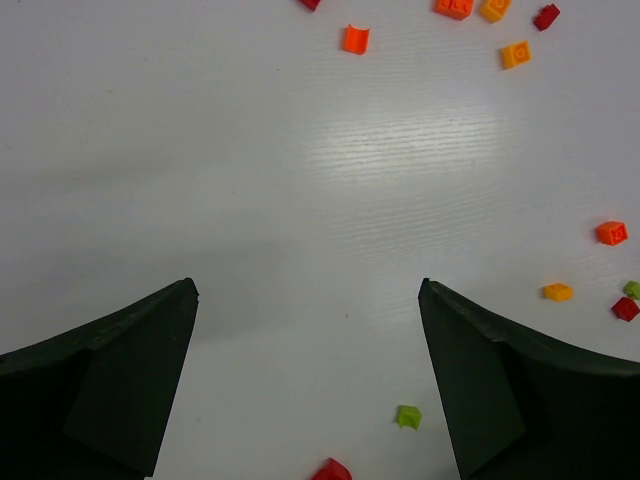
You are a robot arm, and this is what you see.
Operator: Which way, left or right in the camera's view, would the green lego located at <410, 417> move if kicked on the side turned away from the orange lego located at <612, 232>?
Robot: Right
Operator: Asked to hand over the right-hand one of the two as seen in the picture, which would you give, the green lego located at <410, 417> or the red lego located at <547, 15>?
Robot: The red lego
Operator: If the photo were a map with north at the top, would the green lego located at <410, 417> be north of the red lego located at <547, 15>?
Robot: No
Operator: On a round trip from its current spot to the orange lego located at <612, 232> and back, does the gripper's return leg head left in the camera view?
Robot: Yes
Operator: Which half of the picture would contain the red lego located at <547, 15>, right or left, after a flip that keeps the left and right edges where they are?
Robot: Right
